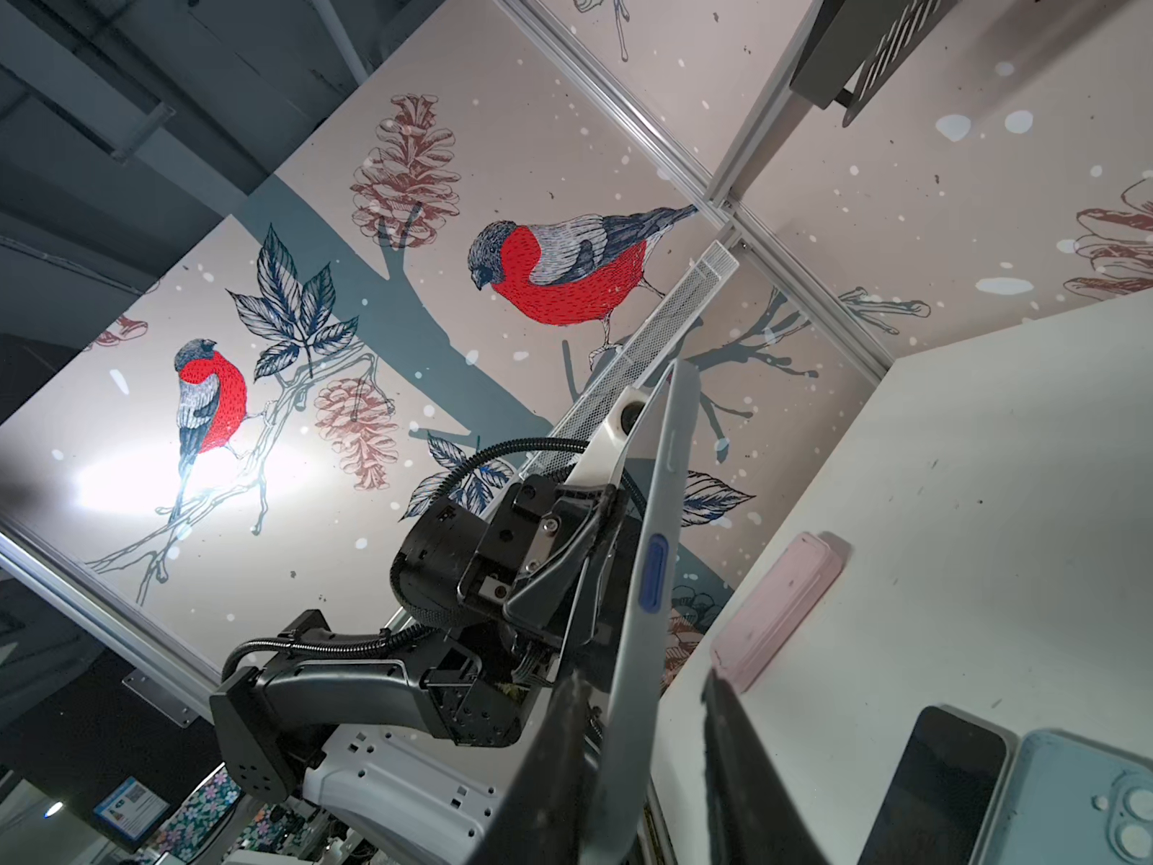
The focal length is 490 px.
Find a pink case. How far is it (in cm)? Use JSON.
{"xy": [800, 578], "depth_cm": 59.0}
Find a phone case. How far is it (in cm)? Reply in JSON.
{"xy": [1088, 809], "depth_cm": 27.1}
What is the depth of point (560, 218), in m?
0.82
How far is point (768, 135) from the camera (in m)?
0.66
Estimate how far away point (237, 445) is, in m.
0.72
